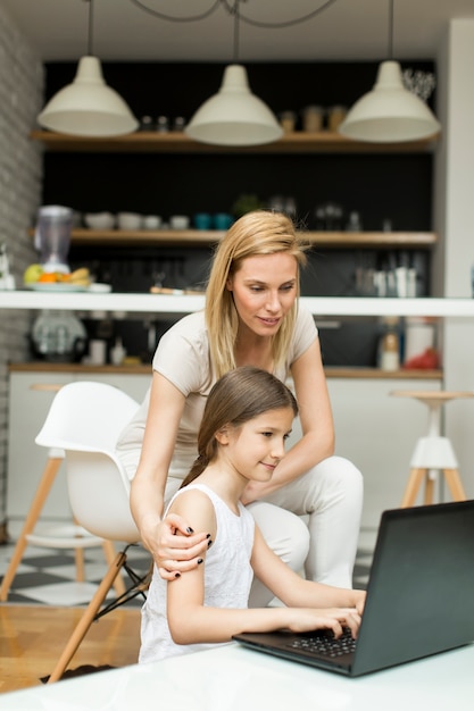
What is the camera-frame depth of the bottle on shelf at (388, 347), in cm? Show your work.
Edge pixels: (388, 316), (388, 371)
Real span across the view ≈ 29.6 cm
Apparent span = 371 - 316 = 55 px
Focal length ≈ 990 px
Distance = focal length × real span / apparent span = 990 × 29.6 / 55 = 532.8 cm
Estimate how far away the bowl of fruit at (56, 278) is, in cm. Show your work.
Edge pixels: (23, 276), (91, 281)
Real span across the view ≈ 22.2 cm
Apparent span = √((91 - 23)² + (281 - 276)²) = 68 px
Distance = focal length × real span / apparent span = 990 × 22.2 / 68 = 323.2 cm
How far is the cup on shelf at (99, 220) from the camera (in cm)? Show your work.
Edge pixels: (84, 220), (115, 220)
Real span across the view ≈ 18.0 cm
Apparent span = 115 - 84 = 31 px
Distance = focal length × real span / apparent span = 990 × 18.0 / 31 = 574.8 cm
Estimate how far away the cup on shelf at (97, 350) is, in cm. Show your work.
Edge pixels: (97, 338), (97, 365)
Real span across the view ≈ 15.3 cm
Apparent span = 365 - 338 = 27 px
Distance = focal length × real span / apparent span = 990 × 15.3 / 27 = 561.0 cm
